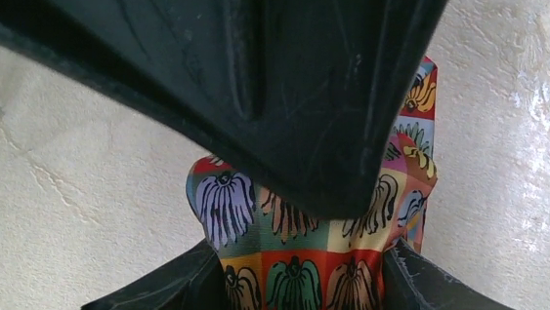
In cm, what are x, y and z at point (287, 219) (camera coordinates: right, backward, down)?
(0.3, -10.5, 1.6)

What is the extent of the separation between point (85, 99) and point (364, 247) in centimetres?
14.3

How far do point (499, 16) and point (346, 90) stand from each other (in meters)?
0.125

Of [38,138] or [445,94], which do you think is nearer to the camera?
[445,94]

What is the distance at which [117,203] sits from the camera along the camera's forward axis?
0.184 m

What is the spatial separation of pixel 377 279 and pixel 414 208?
0.104ft

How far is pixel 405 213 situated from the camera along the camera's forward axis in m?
0.109

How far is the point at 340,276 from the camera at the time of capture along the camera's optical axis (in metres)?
0.103

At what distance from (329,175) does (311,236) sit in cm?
2.9

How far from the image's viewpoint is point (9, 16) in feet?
0.186

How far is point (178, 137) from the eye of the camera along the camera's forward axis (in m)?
0.180

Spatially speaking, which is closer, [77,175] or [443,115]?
[443,115]

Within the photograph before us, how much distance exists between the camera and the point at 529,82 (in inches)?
5.90

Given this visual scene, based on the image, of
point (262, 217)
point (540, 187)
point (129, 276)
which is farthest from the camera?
point (129, 276)

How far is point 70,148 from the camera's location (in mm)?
191

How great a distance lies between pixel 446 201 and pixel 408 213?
52mm

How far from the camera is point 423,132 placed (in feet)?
0.393

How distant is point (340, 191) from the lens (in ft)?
0.269

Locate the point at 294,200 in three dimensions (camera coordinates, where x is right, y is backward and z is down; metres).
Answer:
(0.004, -0.085, 0.009)

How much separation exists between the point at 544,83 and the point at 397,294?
0.120m

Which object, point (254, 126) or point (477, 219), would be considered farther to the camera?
point (477, 219)

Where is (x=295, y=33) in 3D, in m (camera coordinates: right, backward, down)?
(0.003, -0.061, -0.018)

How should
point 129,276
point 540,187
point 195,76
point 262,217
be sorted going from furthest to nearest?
point 129,276 > point 540,187 > point 262,217 > point 195,76
